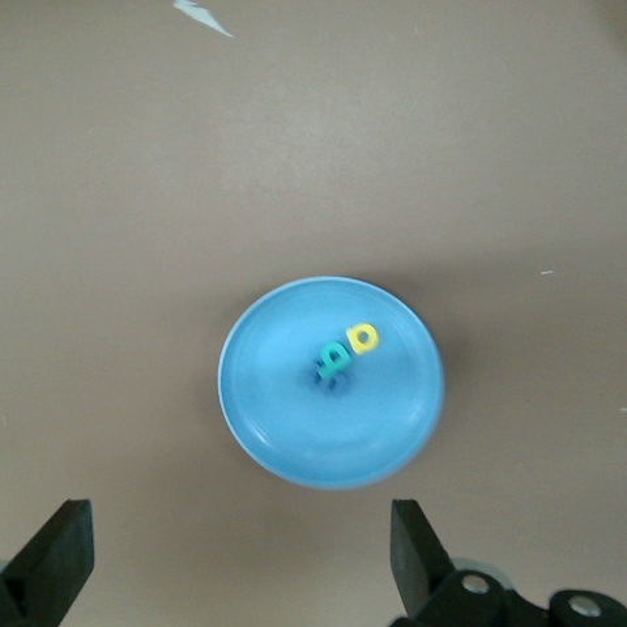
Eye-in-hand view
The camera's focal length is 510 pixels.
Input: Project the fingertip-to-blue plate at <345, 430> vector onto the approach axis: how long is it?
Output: 12.0 inches
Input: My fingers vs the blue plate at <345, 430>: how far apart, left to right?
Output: Right by 2.9 inches
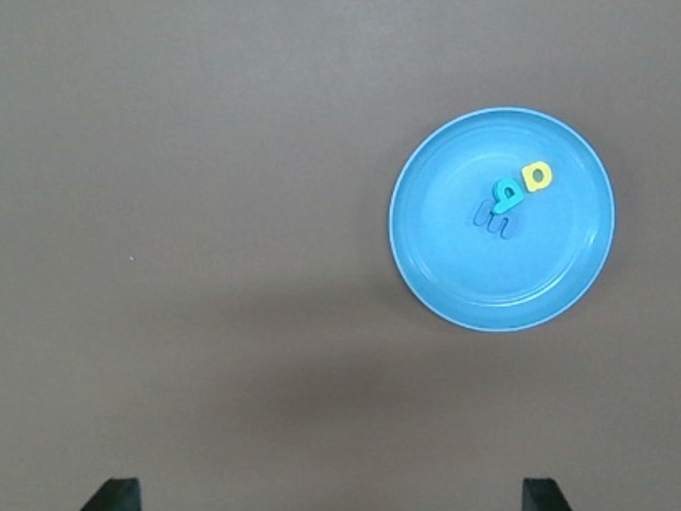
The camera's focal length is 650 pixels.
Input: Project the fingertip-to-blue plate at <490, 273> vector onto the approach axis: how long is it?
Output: 16.7 inches
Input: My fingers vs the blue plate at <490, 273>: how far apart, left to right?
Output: Right by 4.5 inches
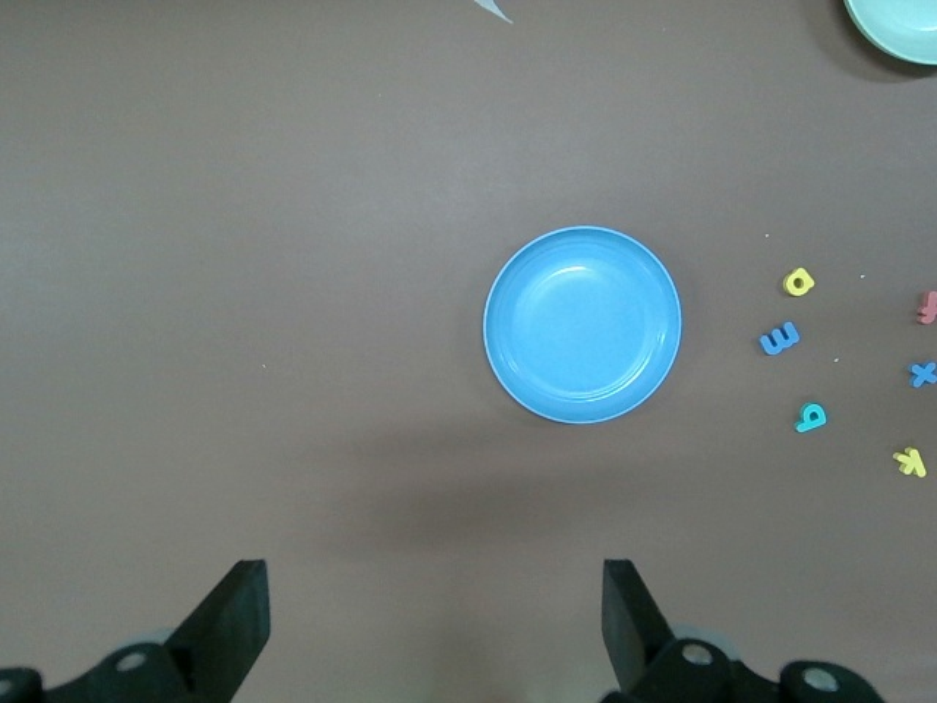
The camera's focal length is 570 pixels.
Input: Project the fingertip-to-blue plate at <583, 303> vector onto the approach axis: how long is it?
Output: 16.6 inches
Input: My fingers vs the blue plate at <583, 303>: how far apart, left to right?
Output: Right by 4.8 inches
